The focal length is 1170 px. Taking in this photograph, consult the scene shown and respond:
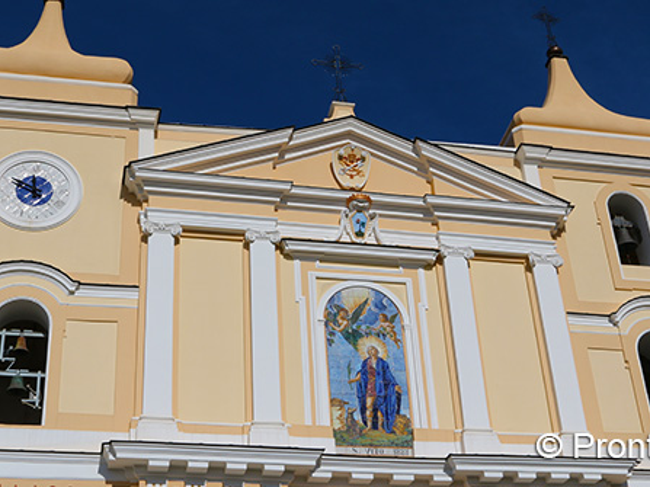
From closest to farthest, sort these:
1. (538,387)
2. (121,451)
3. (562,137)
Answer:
(121,451)
(538,387)
(562,137)

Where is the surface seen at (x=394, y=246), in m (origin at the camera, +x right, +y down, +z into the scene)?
(1.04, 0.04, 17.36)

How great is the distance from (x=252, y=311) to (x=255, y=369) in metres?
0.91

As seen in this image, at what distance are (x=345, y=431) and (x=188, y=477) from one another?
2.34m

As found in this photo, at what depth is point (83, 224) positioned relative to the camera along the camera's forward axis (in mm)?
16630

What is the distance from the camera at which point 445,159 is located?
18.4 metres

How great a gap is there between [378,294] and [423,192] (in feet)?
6.99

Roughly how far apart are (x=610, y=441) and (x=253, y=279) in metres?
5.58

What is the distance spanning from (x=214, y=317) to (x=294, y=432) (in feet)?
6.43

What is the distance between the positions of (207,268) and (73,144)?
114 inches

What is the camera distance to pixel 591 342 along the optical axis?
1762 cm

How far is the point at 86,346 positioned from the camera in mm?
15654

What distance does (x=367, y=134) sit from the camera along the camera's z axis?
1844cm

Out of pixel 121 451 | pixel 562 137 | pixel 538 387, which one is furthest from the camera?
pixel 562 137

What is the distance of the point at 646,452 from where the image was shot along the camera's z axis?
16796mm

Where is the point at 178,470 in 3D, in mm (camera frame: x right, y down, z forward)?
(-1828, 2823, 14533)

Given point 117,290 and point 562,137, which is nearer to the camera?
point 117,290

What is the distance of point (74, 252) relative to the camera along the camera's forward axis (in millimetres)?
16380

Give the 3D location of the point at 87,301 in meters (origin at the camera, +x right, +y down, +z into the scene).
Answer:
(-3.24, 0.80, 15.97)

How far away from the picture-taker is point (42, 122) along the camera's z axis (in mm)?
17424

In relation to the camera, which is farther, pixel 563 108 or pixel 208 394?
pixel 563 108

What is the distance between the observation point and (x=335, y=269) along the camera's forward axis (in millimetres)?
17110
